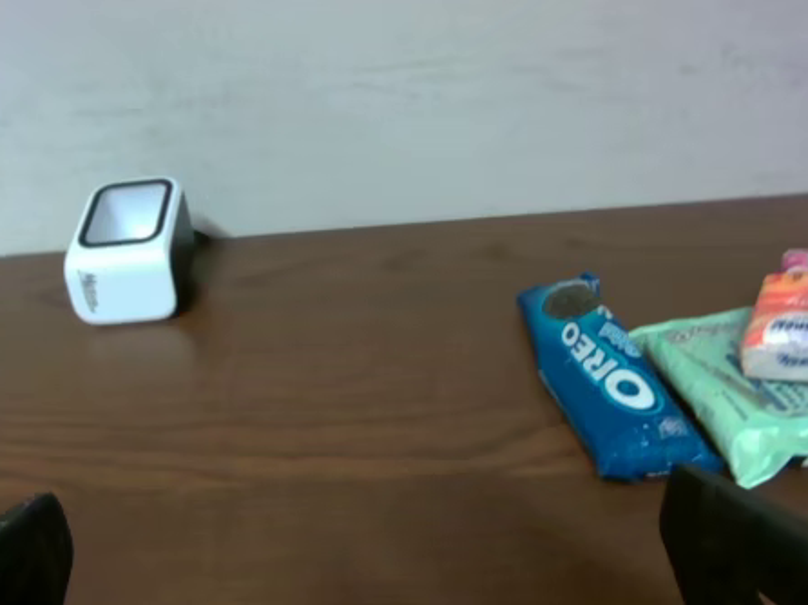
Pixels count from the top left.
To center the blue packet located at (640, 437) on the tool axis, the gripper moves 15 cm right and 11 cm down.
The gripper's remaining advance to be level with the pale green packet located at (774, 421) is 17 cm.
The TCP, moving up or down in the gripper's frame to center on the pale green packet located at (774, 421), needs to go 9 cm down.
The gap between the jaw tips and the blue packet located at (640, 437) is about 25 cm.
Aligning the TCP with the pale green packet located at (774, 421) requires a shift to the right.
